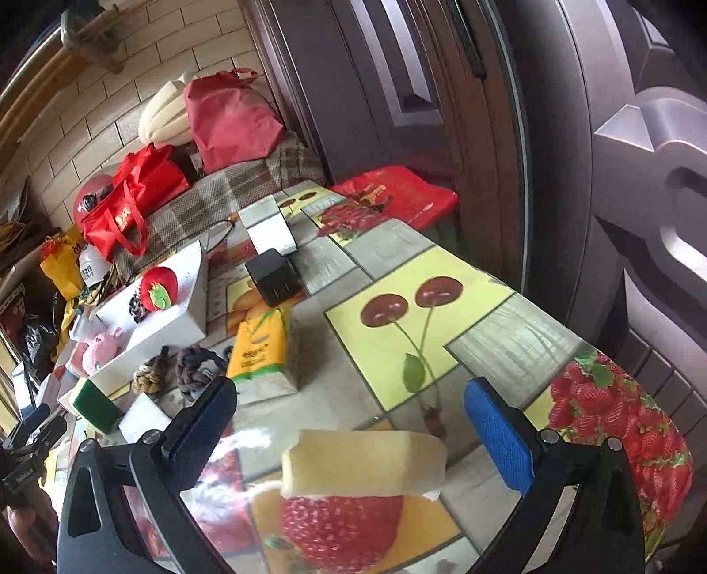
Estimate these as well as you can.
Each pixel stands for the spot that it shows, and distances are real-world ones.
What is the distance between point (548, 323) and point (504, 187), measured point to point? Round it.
around 20 centimetres

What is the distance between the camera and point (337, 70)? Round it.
around 57 centimetres

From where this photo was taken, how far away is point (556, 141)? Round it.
around 25 centimetres

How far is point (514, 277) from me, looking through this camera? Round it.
around 33 centimetres

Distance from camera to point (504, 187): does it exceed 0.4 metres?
no

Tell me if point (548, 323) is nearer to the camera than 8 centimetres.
no

